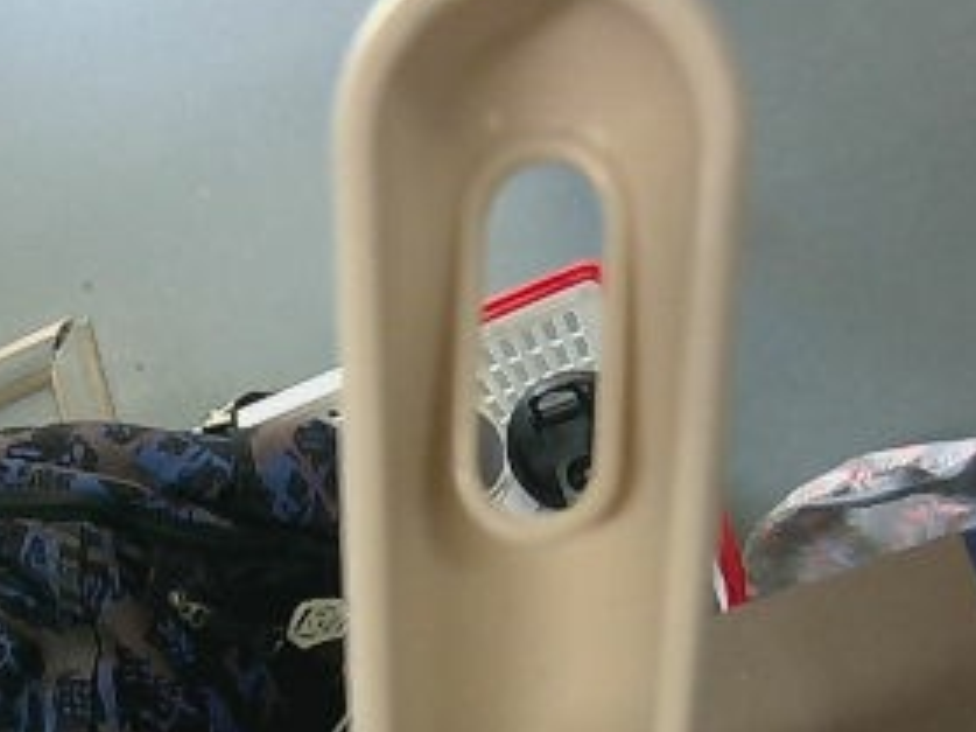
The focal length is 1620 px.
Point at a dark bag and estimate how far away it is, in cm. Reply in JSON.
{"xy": [103, 646], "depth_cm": 109.6}
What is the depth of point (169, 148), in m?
1.518
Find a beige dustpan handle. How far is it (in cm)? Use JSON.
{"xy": [522, 653], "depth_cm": 14.3}
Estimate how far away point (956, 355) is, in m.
1.220
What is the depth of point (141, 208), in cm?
151.4
